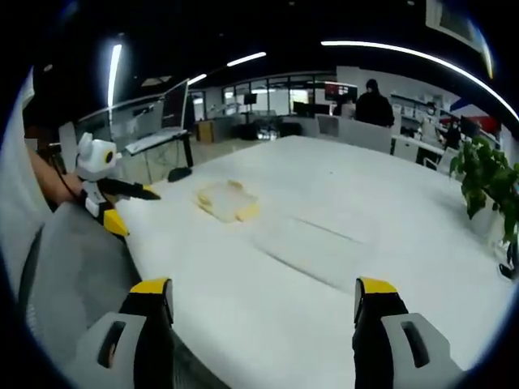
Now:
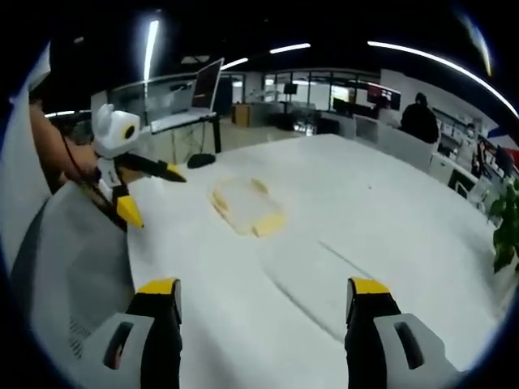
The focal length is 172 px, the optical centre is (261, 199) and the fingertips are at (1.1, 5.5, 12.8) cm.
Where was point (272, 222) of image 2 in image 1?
[251, 210]
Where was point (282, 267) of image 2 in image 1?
[267, 240]
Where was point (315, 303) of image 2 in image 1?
[305, 262]
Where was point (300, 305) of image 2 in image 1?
[290, 265]
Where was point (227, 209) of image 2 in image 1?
[211, 206]
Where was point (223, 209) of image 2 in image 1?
[208, 206]
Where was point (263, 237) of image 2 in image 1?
[246, 222]
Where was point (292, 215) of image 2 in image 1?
[268, 202]
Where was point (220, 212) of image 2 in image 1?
[205, 209]
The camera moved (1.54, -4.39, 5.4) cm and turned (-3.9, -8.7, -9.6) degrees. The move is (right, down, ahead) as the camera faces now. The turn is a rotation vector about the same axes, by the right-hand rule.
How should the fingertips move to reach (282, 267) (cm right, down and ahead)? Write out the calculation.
In image 1: (267, 240)
Lens distortion: too large to triangulate
Depth ≈ 23.8 cm
Right of the camera ≈ 3.1 cm
Down from the camera ≈ 9.9 cm
From the fingertips = (right, down, depth) − fingertips = (3.1, 9.9, 23.8) − (1.1, 5.5, 12.8) = (2.0, 4.4, 11.0) cm
Between the fingers? no
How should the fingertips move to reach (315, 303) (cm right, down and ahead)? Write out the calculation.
In image 1: (305, 262)
Lens distortion: too large to triangulate
Depth ≈ 18.6 cm
Right of the camera ≈ 7.0 cm
Down from the camera ≈ 13.5 cm
From the fingertips = (right, down, depth) − fingertips = (7.0, 13.5, 18.6) − (1.1, 5.5, 12.8) = (5.9, 8.0, 5.8) cm
Between the fingers? no
